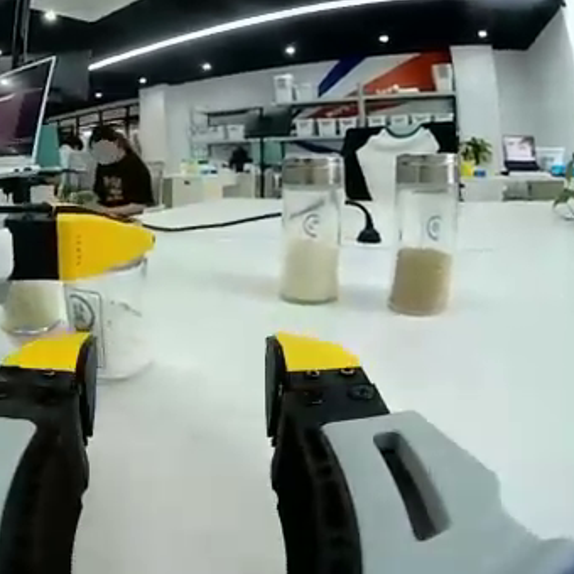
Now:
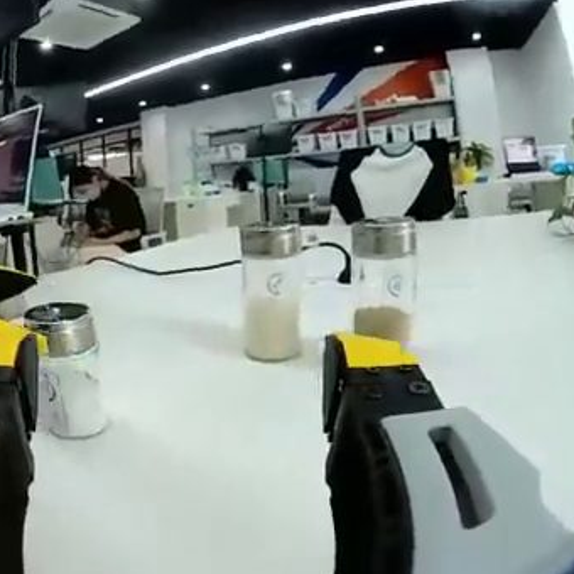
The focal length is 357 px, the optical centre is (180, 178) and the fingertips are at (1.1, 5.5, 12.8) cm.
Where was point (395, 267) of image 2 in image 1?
[436, 206]
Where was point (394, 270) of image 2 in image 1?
[434, 210]
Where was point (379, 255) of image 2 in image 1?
[423, 186]
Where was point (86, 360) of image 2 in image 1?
[128, 290]
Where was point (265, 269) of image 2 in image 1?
[304, 206]
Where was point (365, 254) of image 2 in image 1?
[410, 184]
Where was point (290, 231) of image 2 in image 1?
[336, 161]
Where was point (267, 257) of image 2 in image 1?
[310, 187]
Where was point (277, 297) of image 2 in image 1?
[314, 240]
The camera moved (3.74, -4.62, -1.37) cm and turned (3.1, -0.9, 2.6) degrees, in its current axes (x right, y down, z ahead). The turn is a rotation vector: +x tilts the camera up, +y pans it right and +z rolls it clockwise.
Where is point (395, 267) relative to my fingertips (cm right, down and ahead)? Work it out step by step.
Same point in image 1: (436, 206)
Lens distortion: too large to triangulate
Estimated depth ≈ 21.9 cm
Right of the camera ≈ 15.7 cm
Down from the camera ≈ 6.5 cm
Offset = (right, down, depth) − fingertips = (15.7, 6.5, 21.9) − (1.1, 5.5, 12.8) = (14.6, 1.0, 9.1) cm
If I closed now, would that point be between the fingertips? no
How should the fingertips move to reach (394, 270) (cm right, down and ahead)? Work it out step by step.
Same point in image 1: (434, 210)
Lens distortion: too large to triangulate
Estimated depth ≈ 21.9 cm
Right of the camera ≈ 15.6 cm
Down from the camera ≈ 6.7 cm
Offset = (right, down, depth) − fingertips = (15.6, 6.7, 21.9) − (1.1, 5.5, 12.8) = (14.5, 1.2, 9.1) cm
If I closed now, would that point be between the fingertips? no
